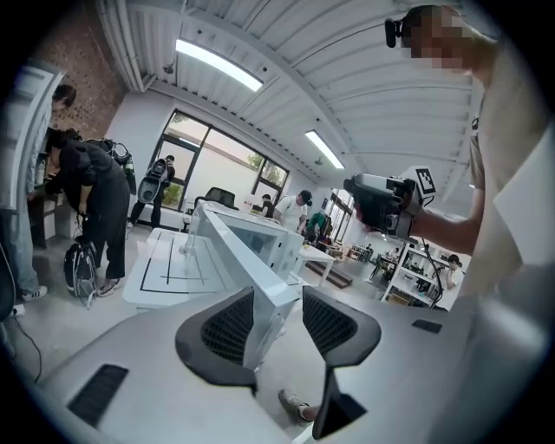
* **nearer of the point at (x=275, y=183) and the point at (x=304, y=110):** The point at (x=304, y=110).
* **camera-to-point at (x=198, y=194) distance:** 294 cm.
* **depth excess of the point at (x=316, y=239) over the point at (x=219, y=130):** 209 cm.
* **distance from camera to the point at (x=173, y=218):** 254 cm.
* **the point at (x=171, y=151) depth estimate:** 227 cm.
